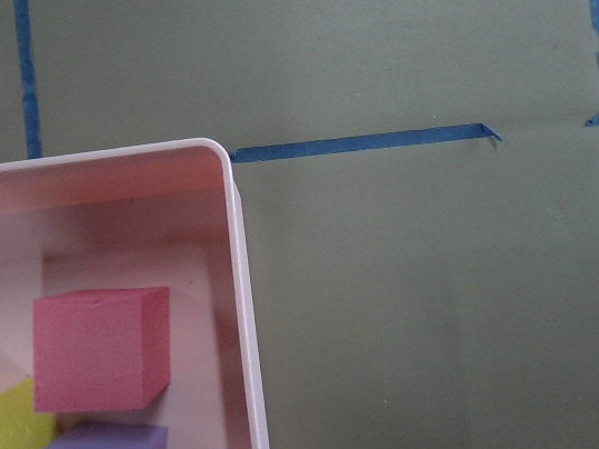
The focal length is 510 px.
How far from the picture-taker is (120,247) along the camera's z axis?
35.1 centimetres

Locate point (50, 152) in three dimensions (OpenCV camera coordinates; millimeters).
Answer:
(-172, -50, 357)

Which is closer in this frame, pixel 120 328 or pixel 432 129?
pixel 120 328

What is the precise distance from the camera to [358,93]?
1.165 feet

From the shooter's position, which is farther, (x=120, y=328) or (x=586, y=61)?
(x=586, y=61)

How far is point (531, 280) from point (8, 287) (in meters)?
0.35

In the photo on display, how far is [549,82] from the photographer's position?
1.157 feet

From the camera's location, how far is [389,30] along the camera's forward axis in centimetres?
35.6

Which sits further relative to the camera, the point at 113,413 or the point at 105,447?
the point at 113,413

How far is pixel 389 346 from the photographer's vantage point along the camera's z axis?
0.35 m

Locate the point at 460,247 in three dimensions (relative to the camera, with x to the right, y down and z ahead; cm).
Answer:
(11.0, 1.6, 35.0)

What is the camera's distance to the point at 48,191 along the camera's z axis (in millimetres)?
307

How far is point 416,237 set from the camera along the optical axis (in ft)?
1.15

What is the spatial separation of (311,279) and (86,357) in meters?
0.15

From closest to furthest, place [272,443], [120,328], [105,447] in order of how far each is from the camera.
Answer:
[120,328]
[105,447]
[272,443]

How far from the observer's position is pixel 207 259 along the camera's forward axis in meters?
0.35

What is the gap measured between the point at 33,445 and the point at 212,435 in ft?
0.36

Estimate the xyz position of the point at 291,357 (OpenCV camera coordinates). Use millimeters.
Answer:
(-5, 90, 349)

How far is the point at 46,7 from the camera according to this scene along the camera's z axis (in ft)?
1.19

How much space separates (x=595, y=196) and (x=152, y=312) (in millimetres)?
302

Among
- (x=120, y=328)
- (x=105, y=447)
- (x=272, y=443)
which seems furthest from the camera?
(x=272, y=443)

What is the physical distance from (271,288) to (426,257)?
0.11 meters

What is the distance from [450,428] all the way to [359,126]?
214 mm
